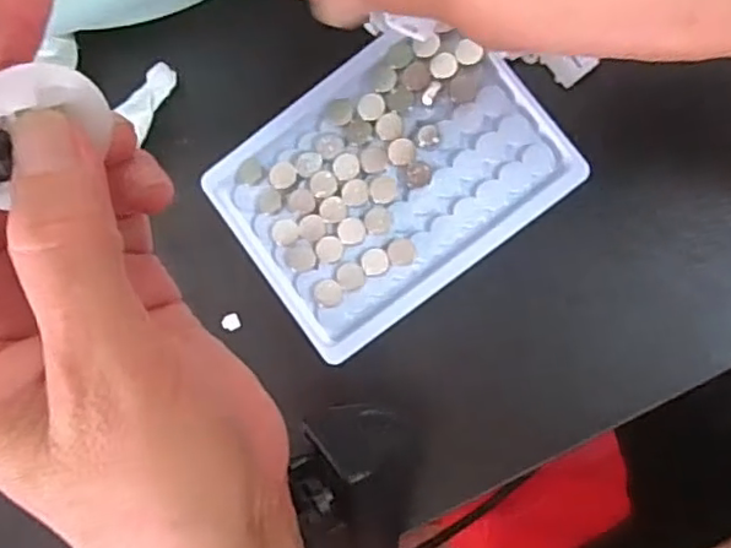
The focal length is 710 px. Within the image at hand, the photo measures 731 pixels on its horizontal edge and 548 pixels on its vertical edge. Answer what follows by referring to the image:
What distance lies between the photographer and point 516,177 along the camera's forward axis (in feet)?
0.938

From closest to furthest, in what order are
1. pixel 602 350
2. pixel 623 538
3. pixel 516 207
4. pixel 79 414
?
pixel 79 414 → pixel 516 207 → pixel 623 538 → pixel 602 350

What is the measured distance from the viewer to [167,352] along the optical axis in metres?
0.153

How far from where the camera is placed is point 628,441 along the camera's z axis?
500 millimetres

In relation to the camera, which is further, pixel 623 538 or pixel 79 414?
pixel 623 538

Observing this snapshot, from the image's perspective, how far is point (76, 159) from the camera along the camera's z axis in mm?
147

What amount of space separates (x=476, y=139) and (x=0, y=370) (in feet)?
0.653

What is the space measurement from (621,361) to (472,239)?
314mm

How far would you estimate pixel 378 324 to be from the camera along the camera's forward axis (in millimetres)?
291

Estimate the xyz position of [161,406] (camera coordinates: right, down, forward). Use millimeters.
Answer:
(-42, 27, 147)

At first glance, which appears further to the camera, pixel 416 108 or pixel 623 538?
pixel 623 538

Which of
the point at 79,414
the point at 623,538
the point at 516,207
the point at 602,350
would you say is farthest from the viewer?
the point at 602,350

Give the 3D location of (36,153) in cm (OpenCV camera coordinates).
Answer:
(-6.7, -2.4, 14.5)

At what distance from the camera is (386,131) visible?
0.290m

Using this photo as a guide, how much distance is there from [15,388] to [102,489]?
0.095ft

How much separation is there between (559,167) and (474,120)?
0.130ft

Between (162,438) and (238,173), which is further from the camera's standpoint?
(238,173)

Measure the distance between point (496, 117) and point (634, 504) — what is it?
1.087 feet

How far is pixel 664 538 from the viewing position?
47.9 cm

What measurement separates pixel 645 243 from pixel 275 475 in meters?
0.420

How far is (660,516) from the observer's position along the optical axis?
19.01 inches

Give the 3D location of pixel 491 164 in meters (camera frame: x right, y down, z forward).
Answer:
(0.051, -0.044, 0.288)

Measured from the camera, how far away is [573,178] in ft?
0.914
